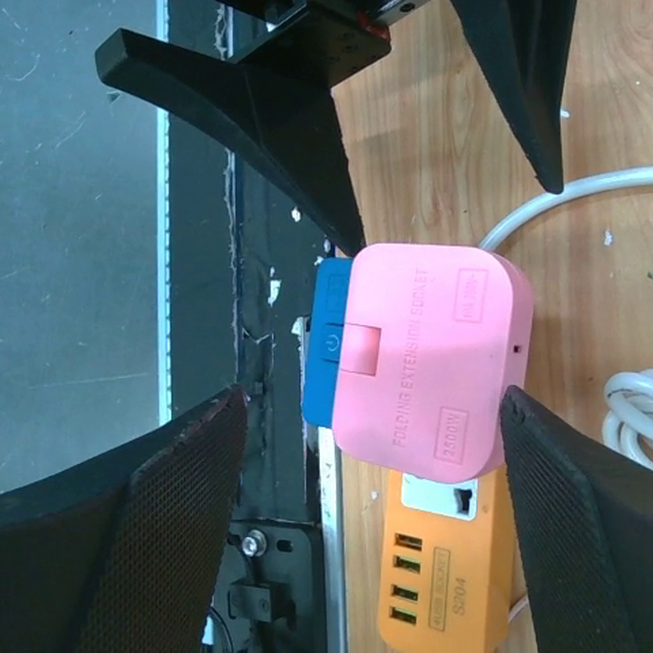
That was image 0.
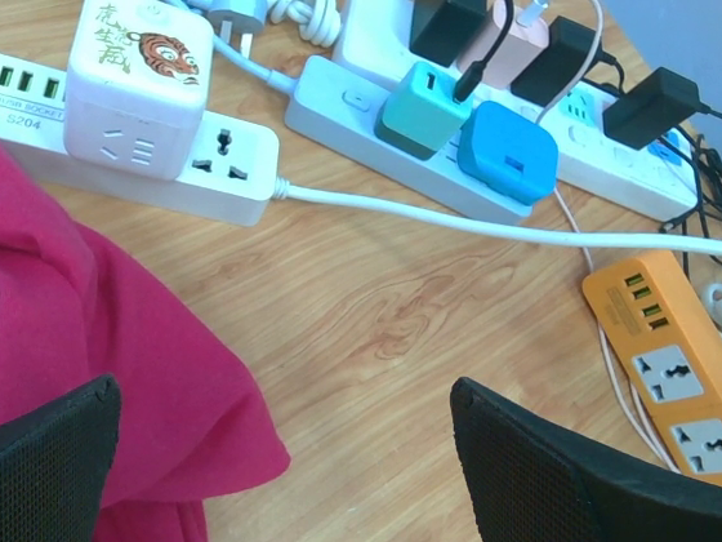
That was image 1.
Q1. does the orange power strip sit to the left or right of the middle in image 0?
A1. right

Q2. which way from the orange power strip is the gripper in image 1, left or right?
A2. left

